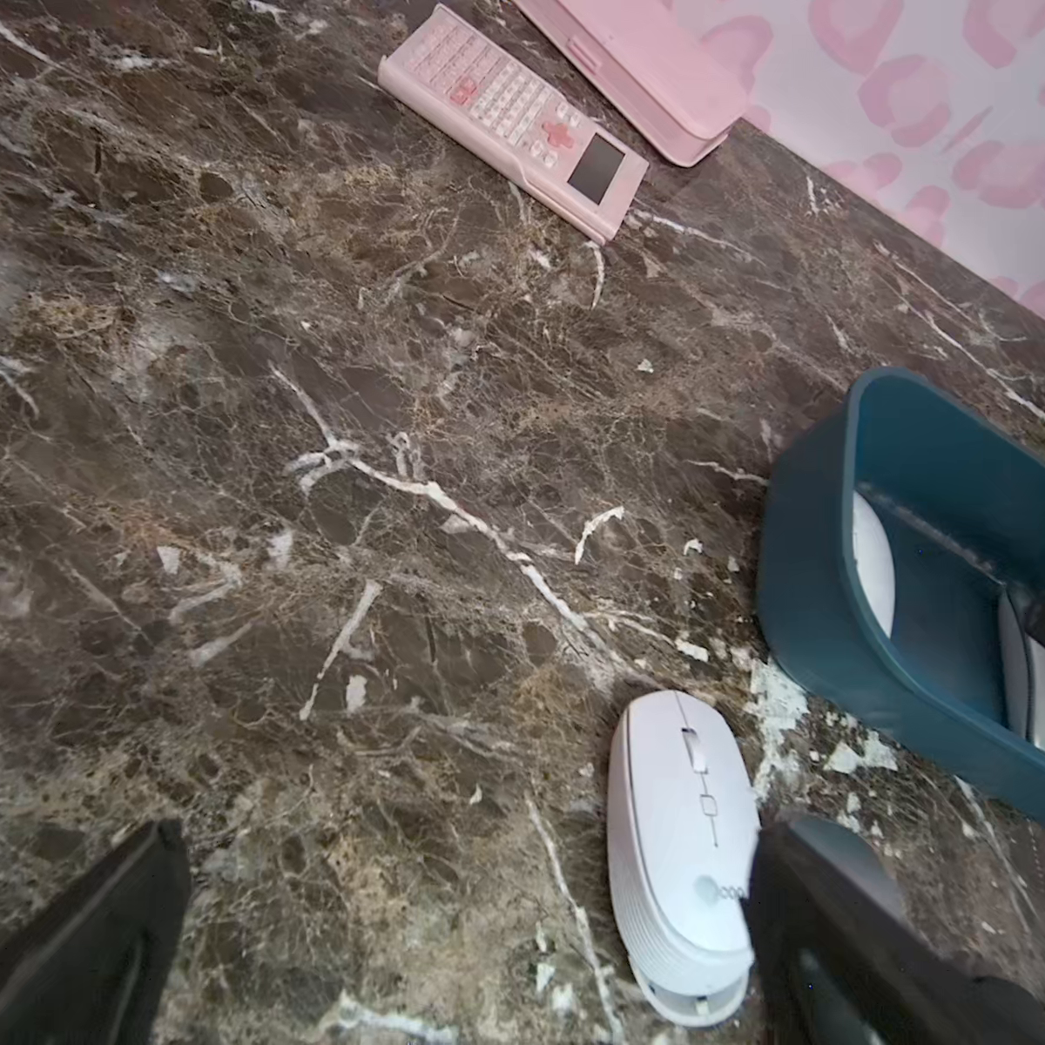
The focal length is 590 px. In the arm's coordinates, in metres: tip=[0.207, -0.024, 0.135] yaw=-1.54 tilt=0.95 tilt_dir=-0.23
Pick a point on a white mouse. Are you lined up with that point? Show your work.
White mouse: pixel (681, 849)
Going straight down, the gripper lands at: (341, 831)
Offset right in the image ~ 0.118 m
Offset up in the image ~ -0.007 m
Image right, in the arm's axes = (cos(yaw), sin(yaw)) = (cos(-1.54), sin(-1.54)) = (0.031, -1.000)
Image up, in the arm's axes = (-sin(yaw), cos(yaw)) = (1.000, 0.031)
Move = offset right * image right + offset up * image up = 0.118 * (0.031, -1.000) + (-0.007) * (1.000, 0.031) = (-0.003, -0.118) m
New position = tip + move = (0.207, -0.024) + (-0.003, -0.118) = (0.204, -0.142) m
Length of the move = sqrt((-0.003)**2 + (-0.118)**2) = 0.118 m
Lined up (within 0.02 m)? 0.118 >= 0.02, so no
